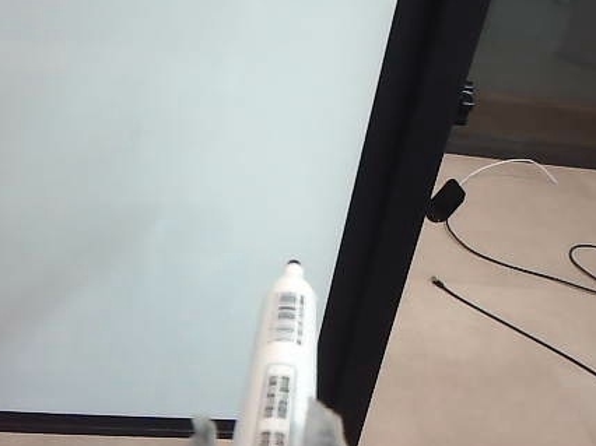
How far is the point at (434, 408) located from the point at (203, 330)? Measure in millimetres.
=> Straight line: 1097 mm.
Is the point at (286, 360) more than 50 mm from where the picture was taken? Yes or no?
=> Yes
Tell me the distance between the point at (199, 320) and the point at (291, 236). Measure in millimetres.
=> They're about 70 mm apart.
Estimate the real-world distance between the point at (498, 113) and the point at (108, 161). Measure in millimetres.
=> Approximately 2389 mm.
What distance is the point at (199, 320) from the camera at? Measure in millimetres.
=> I'd say 347 mm.
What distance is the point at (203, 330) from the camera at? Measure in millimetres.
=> The point at (203, 330) sits about 351 mm away.
